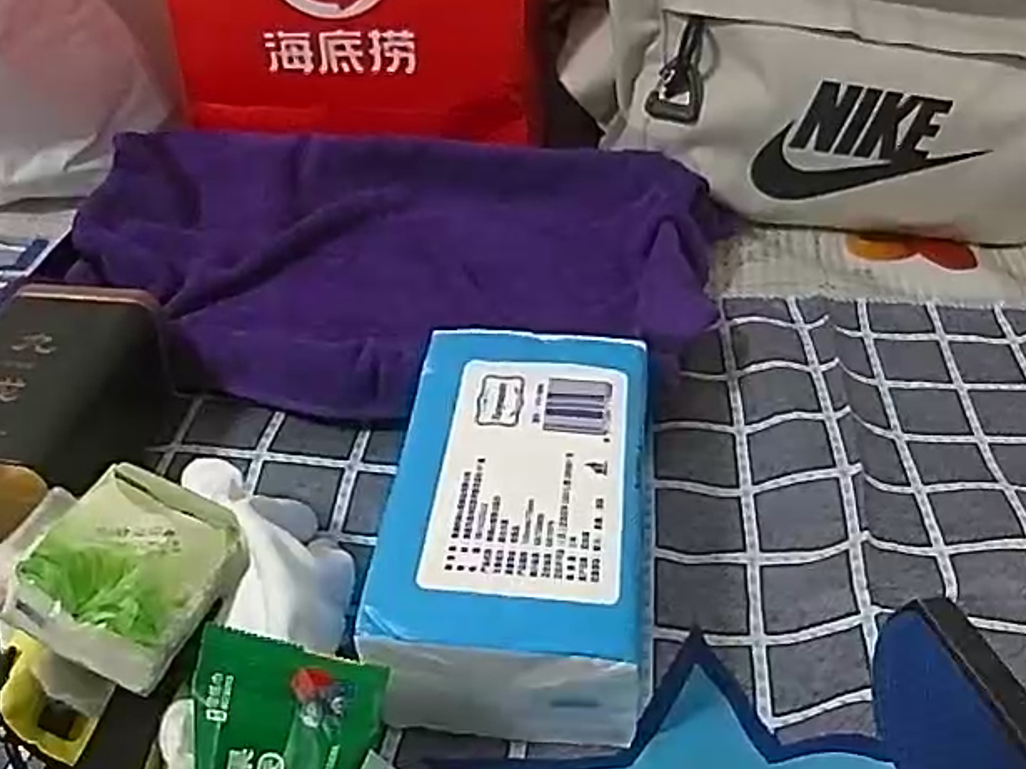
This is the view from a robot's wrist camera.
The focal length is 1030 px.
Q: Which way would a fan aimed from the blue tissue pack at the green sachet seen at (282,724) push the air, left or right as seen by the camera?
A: left
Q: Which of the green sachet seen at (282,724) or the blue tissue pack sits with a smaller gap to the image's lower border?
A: the green sachet
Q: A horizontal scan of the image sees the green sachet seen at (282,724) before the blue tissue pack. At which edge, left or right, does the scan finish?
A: right
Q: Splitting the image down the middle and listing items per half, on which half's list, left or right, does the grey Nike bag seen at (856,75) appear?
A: right
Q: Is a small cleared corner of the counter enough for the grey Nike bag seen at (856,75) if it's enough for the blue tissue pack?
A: no
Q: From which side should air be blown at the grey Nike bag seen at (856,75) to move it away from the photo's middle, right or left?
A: left
